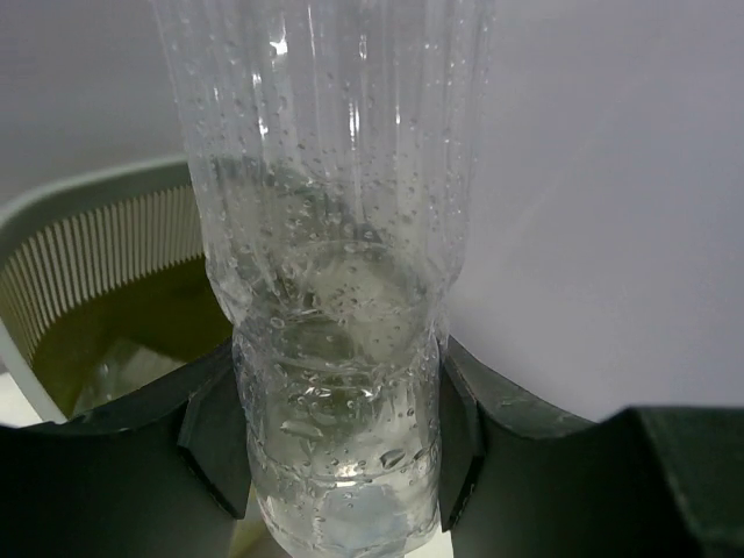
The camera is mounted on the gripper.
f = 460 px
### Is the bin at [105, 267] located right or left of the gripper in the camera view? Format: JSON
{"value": "left"}

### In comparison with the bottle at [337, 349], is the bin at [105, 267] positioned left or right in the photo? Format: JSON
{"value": "left"}

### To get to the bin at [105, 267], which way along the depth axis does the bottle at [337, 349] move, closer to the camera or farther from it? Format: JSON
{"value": "farther"}

